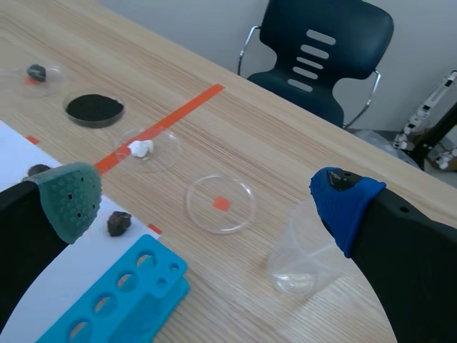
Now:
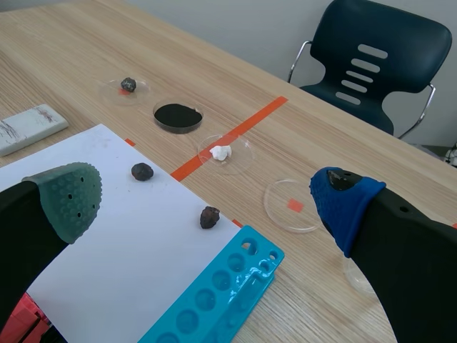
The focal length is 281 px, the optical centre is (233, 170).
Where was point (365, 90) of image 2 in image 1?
[316, 77]
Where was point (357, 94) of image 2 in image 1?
[308, 81]
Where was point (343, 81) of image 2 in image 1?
[294, 68]
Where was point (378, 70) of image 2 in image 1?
[327, 56]
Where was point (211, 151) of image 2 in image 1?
[129, 146]
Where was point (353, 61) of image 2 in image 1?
[302, 47]
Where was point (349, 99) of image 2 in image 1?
[301, 86]
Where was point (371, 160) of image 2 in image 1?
[308, 150]
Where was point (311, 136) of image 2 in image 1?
[246, 127]
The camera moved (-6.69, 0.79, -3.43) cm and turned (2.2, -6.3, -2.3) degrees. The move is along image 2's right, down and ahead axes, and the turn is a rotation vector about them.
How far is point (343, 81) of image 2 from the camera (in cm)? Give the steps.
Same point in image 1: (294, 68)
Lens distortion: small
With the camera's turn undone = (294, 68) rotated by (-2.2, 6.3, 2.3) degrees = (330, 80)
Parallax in x = 330 - 343 = -13 px
Pixels from centre = 330 - 233 = 97 px
Depth = (focal length * move right - pixels from centre * move ahead) / parallax = (281 * (-6.69) - 97 * (-3.43)) / (-13) = (-1879.89 - (-332.71)) / (-13) = -1547.18 / (-13) = 119.0 cm
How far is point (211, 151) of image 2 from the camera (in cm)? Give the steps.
Same point in image 1: (129, 146)
Lens distortion: small
With the camera's turn undone = (129, 146) rotated by (-2.2, 6.3, 2.3) degrees = (164, 154)
Parallax in x = 164 - 211 = -47 px
Pixels from centre = 164 - 233 = -69 px
Depth = (focal length * move right - pixels from centre * move ahead) / parallax = (281 * (-6.69) - (-69) * (-3.43)) / (-47) = (-1879.89 - 236.67) / (-47) = -2116.56 / (-47) = 45.0 cm
